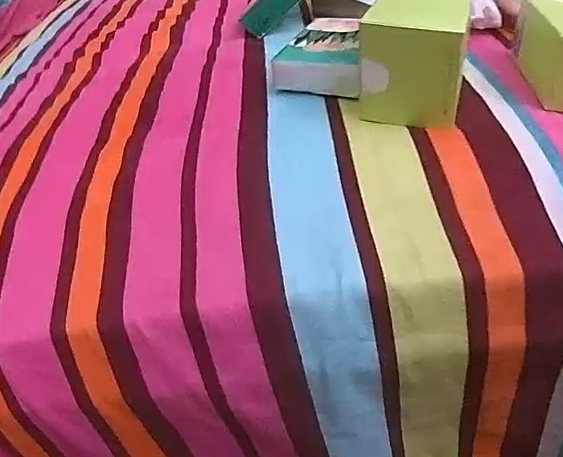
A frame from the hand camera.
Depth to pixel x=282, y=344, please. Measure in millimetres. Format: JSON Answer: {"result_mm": 188}
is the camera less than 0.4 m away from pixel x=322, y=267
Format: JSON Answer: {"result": true}
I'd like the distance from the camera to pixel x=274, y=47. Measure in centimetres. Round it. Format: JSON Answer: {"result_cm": 34}
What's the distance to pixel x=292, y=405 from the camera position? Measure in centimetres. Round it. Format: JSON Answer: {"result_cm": 20}
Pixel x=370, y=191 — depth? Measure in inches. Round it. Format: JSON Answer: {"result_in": 8}
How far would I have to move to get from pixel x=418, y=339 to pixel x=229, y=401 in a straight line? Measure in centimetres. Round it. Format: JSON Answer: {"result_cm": 8}
